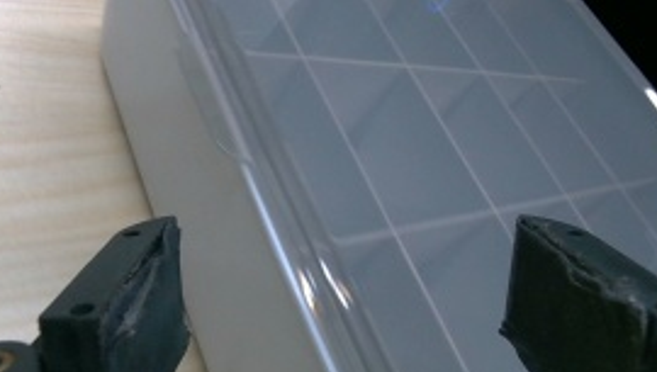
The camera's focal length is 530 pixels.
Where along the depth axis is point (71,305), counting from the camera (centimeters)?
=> 6.6 cm
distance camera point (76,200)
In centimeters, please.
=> 18.8 cm
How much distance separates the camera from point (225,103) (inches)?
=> 5.5 in
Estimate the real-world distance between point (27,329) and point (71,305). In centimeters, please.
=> 11.1 cm
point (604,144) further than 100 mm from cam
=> Yes
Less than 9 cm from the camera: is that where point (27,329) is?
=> No
